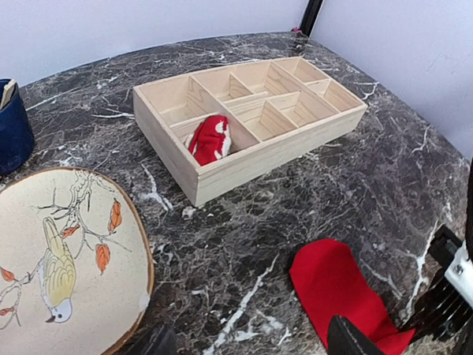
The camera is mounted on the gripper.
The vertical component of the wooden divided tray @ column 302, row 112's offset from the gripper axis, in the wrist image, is 0.03 m up.
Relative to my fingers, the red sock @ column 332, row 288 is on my right.
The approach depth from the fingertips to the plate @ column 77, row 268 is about 0.09 m.
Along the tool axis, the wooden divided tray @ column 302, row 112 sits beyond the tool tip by 0.35 m.
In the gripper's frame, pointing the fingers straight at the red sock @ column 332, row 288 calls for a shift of 0.08 m to the right and 0.10 m down.
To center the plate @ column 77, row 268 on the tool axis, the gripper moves 0.15 m to the left and 0.06 m down.
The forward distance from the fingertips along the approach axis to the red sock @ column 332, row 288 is 0.12 m.
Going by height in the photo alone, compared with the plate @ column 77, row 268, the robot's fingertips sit lower.
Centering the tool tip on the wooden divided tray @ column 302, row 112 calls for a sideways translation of 0.08 m to the right.
